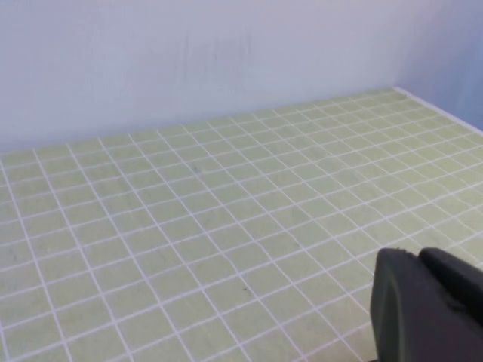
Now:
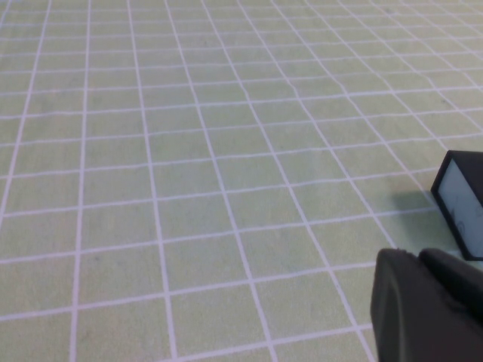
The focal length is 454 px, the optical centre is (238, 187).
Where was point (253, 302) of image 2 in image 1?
out of view
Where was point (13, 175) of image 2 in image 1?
out of view
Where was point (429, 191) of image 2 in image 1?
out of view
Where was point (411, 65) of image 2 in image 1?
[217, 245]
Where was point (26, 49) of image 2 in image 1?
out of view
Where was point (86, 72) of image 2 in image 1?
out of view
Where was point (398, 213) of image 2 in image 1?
out of view
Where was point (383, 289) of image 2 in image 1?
on the gripper
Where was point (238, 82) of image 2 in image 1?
[52, 313]
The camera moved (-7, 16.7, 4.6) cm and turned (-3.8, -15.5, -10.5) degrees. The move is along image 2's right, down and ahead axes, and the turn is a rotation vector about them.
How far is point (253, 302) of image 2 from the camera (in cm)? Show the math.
Same point in image 1: out of view, so can't triangulate
Depth ≈ 24.6 cm
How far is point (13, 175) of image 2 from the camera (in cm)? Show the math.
Same point in image 1: out of view, so can't triangulate
Depth ≈ 31.5 cm
